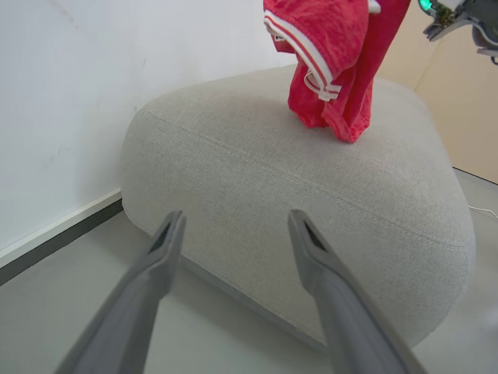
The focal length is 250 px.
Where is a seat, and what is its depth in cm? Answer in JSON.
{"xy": [292, 197], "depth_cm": 31.7}
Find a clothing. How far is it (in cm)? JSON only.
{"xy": [333, 68], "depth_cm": 25.4}
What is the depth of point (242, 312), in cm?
49.6
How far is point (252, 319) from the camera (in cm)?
48.9
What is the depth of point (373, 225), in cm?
29.0
